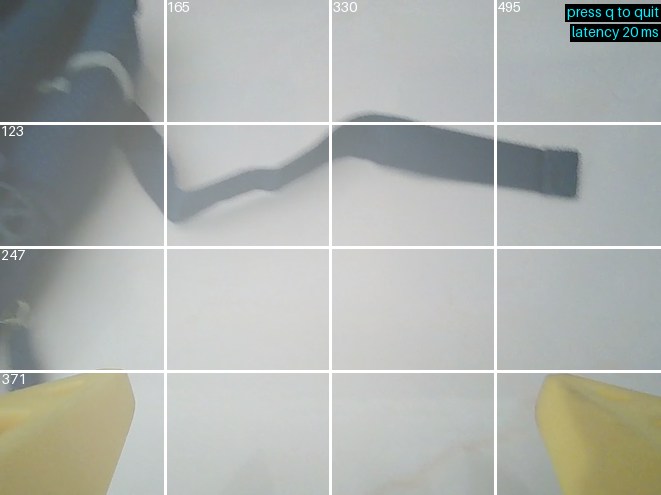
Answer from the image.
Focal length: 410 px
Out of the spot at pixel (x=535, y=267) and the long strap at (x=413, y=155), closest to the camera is the spot at pixel (x=535, y=267).
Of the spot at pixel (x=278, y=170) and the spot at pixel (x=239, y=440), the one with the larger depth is the spot at pixel (x=278, y=170).
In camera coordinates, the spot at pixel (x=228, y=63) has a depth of 0.266 m.
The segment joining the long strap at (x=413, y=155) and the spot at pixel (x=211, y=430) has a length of 0.148 m.
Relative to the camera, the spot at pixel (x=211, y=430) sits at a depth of 0.140 m.
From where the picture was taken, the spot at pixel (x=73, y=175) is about 0.183 m away.
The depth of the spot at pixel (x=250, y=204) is 0.196 m.
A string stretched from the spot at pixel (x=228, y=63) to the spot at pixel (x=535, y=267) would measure 0.223 m.
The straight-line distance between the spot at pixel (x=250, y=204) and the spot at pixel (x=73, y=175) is 0.080 m.
